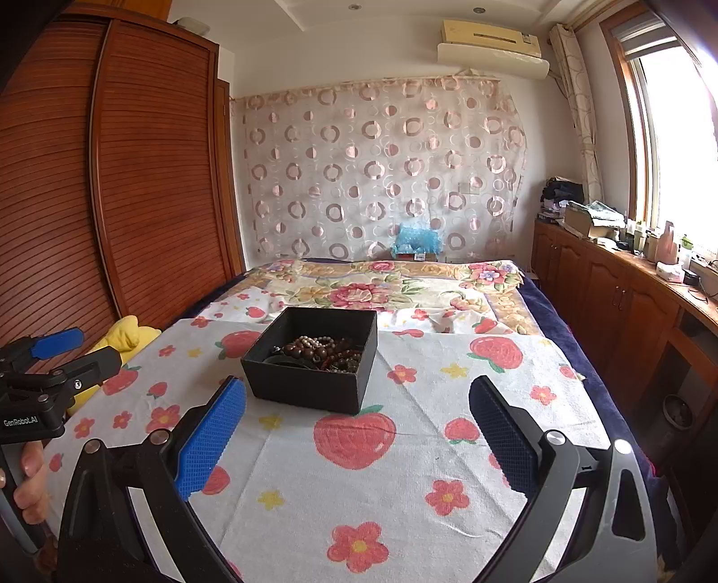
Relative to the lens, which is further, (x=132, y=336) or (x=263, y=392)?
(x=132, y=336)

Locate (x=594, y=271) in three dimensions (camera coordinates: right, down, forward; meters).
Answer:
(1.306, -0.167, 1.100)

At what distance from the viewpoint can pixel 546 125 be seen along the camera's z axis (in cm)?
145.9

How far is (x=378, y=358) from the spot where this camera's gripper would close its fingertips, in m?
0.229

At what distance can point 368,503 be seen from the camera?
17.8cm

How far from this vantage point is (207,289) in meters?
1.212

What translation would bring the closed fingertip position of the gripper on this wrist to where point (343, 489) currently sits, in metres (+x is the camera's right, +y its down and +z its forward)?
(-0.013, 0.119, 0.062)

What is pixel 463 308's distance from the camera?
103.3 cm

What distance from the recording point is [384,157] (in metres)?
1.862

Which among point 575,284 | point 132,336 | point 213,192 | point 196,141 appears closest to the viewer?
point 132,336

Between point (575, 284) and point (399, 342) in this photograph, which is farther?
point (575, 284)

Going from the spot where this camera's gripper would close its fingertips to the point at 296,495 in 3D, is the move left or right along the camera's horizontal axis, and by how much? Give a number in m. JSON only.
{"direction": "left", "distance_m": 0.052}

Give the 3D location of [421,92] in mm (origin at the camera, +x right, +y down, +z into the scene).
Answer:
(474, -1562, 1577)

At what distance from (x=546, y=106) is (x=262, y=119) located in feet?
7.639

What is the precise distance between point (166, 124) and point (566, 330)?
1790 millimetres

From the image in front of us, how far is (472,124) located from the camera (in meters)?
1.606

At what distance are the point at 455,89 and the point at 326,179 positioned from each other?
125.4cm

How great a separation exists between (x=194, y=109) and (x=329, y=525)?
1516 millimetres

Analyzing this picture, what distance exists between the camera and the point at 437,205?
6.455ft

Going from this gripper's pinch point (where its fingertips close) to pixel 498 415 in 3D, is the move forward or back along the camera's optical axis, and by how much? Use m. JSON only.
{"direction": "back", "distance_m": 0.050}

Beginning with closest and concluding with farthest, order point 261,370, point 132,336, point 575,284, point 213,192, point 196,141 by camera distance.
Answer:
1. point 261,370
2. point 132,336
3. point 196,141
4. point 213,192
5. point 575,284

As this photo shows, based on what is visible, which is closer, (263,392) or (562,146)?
(263,392)

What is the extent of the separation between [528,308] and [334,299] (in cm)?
82.4

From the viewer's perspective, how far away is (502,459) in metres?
0.072

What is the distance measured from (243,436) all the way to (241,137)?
2439mm

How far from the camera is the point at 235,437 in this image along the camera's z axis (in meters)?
0.240

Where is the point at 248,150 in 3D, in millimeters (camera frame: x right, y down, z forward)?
(-925, -1290, 1953)
